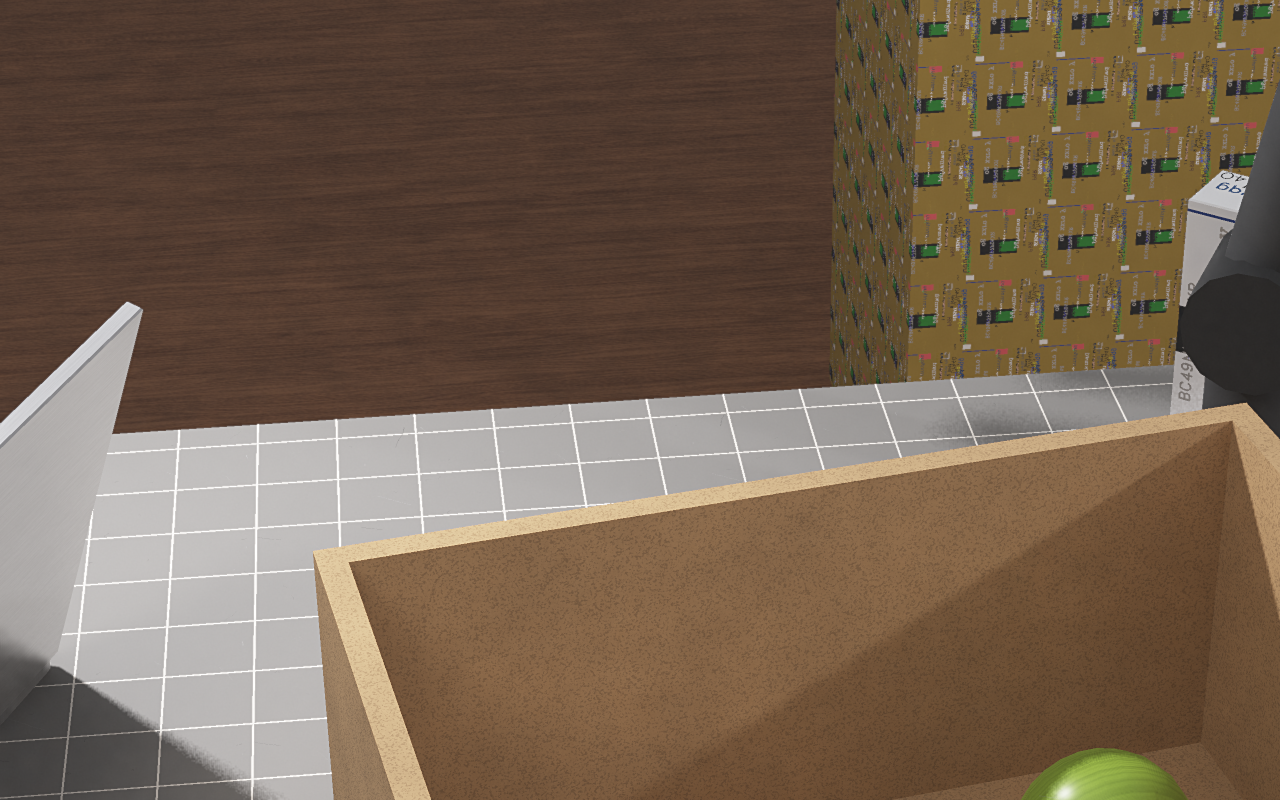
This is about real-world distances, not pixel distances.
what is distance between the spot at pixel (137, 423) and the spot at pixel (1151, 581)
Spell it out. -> two hundred seven centimetres
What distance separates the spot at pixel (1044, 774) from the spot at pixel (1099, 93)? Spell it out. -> one hundred fifty-one centimetres
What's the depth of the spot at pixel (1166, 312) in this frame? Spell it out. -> two hundred seventy-five centimetres
